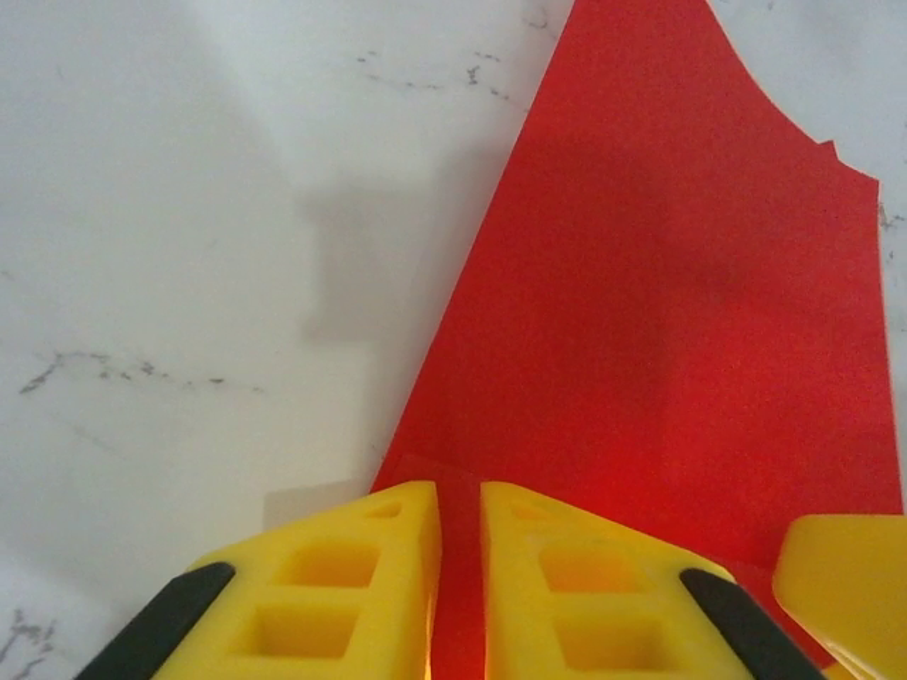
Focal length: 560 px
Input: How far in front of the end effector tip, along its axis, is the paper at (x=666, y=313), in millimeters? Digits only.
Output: 31
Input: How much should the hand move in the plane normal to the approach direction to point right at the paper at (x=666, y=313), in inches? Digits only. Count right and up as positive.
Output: +1.6, +0.9
